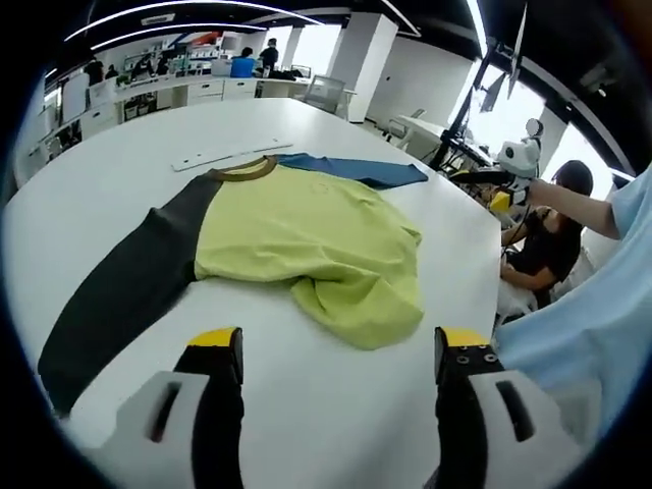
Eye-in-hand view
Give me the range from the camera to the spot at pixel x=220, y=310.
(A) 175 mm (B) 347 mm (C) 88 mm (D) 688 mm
(A)
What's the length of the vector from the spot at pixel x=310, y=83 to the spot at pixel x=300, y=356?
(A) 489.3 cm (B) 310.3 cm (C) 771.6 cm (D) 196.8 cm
(B)
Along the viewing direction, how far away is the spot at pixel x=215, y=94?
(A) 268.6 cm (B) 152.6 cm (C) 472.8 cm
(B)
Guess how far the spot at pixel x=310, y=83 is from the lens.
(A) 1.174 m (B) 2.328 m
(B)
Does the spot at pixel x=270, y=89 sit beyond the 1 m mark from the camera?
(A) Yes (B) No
(A)
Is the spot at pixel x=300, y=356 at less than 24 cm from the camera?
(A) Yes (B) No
(A)
